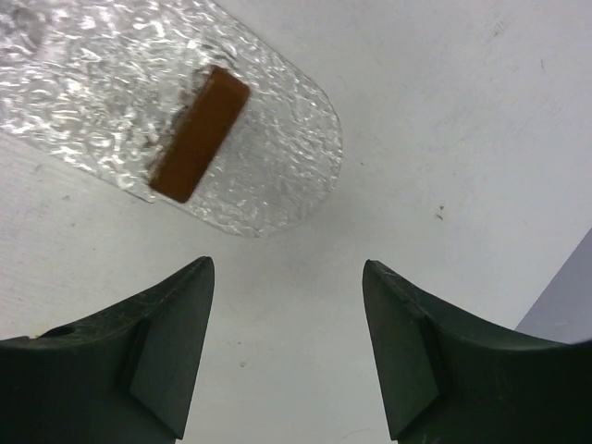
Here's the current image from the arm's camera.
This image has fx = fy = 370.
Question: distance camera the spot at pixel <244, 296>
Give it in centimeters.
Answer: approx. 28.2 cm

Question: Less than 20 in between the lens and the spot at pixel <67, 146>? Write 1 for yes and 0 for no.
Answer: 1

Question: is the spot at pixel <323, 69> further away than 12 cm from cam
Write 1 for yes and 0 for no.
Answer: 1

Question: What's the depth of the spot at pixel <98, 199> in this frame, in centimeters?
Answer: approx. 22.6 cm

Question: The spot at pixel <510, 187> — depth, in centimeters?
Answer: approx. 31.9 cm

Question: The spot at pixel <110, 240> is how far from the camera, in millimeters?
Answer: approx. 237 mm

